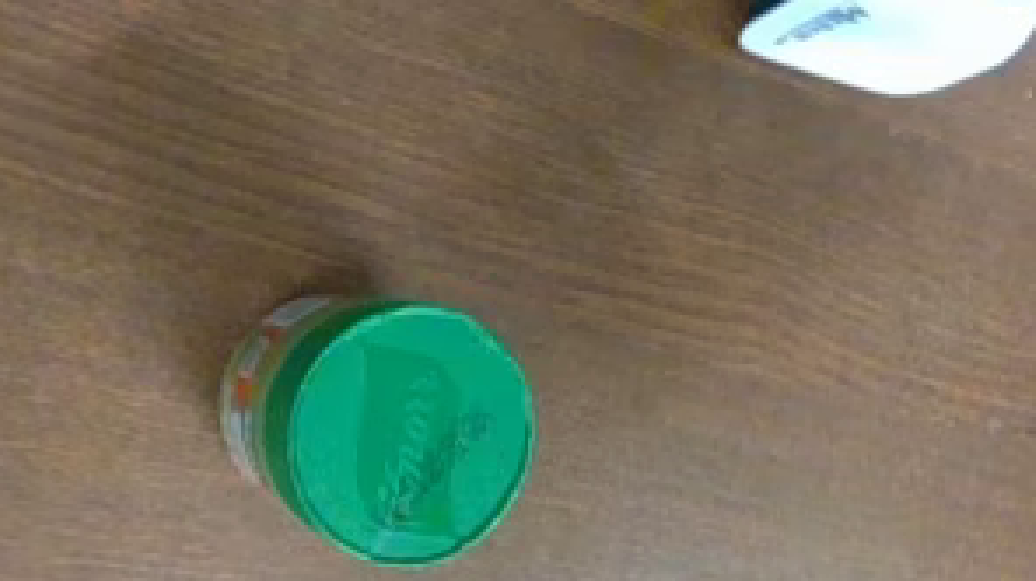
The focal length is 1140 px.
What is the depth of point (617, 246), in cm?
39.5
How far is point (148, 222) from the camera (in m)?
0.333
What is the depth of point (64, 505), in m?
0.329
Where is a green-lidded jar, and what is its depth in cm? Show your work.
Pixel: (376, 383)
Edge pixels: (311, 528), (449, 308)
Span in the image = √((449 − 311)² + (528 − 308)²) = 260 px
Actual span ≈ 6.3 cm
Distance = focal length × actual span ÷ span in the image = 1140 × 6.3 ÷ 260 = 27.6 cm
